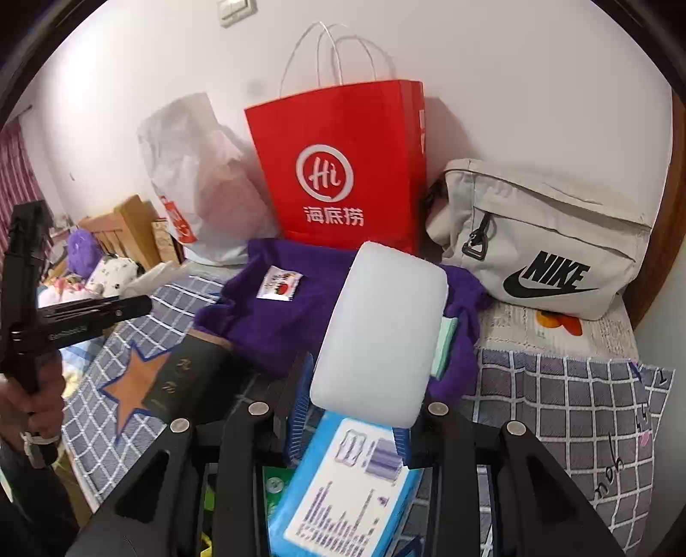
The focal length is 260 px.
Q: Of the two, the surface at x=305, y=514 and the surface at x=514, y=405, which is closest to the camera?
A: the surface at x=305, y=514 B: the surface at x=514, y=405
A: A: the surface at x=305, y=514
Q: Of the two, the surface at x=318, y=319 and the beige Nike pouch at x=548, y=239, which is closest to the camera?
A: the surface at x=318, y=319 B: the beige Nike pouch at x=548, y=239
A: B: the beige Nike pouch at x=548, y=239
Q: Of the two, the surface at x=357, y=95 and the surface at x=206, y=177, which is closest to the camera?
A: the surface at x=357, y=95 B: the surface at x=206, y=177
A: A: the surface at x=357, y=95
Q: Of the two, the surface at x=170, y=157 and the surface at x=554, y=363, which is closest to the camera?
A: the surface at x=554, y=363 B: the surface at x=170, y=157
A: A: the surface at x=554, y=363
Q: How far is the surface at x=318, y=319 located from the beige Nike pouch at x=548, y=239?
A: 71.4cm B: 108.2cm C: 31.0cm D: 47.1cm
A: C: 31.0cm
